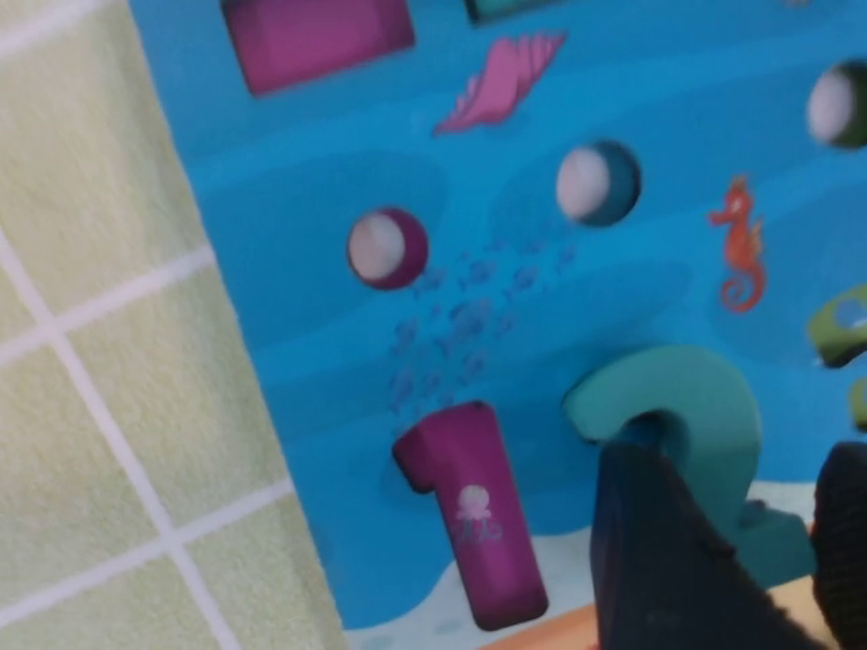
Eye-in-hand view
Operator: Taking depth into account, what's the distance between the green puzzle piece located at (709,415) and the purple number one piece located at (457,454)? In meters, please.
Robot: It comes to 0.040 metres.
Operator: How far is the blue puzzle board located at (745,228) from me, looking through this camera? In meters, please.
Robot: 0.129 metres from the camera.
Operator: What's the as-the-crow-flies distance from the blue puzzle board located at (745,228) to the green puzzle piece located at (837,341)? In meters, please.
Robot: Roughly 0.024 metres in a straight line.
